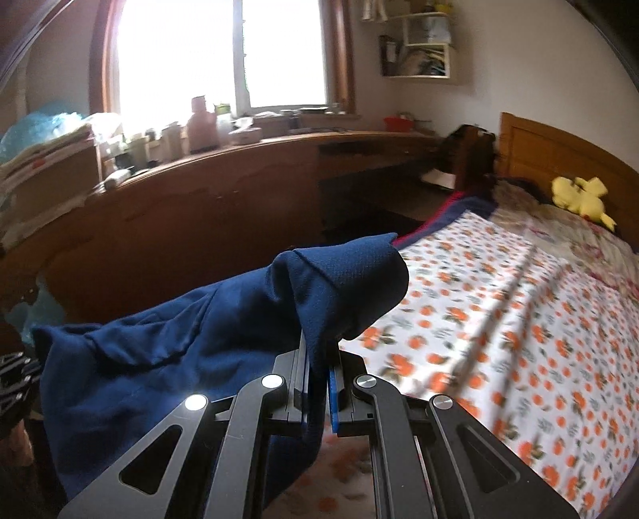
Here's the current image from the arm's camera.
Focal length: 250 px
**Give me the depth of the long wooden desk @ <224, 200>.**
0.747 meters.

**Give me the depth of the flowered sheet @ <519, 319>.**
0.340 meters.

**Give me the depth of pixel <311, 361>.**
0.089 meters.

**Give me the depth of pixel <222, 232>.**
0.790 meters.

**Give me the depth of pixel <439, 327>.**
0.376 meters.

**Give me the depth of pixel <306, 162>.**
0.891 meters.

